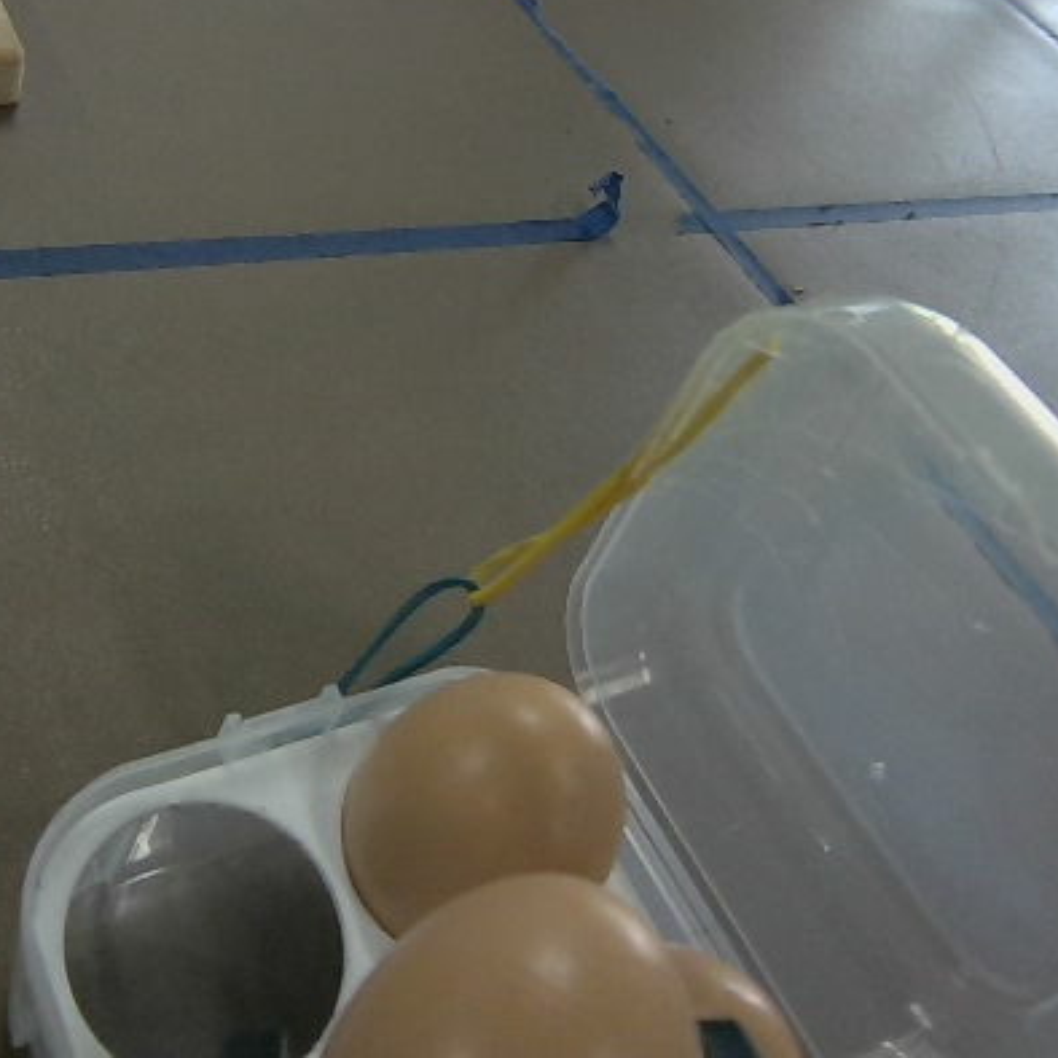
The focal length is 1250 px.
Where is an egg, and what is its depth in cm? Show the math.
Location: (492, 782)
Edges: (343, 829), (615, 757)
Span in pixels = sqrt((615 - 343)^2 + (829 - 757)^2) = 281 px
True span ≈ 4.5 cm
Depth = focal length * true span / span in pixels = 1250 * 4.5 / 281 = 20.0 cm
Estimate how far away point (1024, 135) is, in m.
0.614
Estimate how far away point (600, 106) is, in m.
0.478
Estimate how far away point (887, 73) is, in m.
0.605
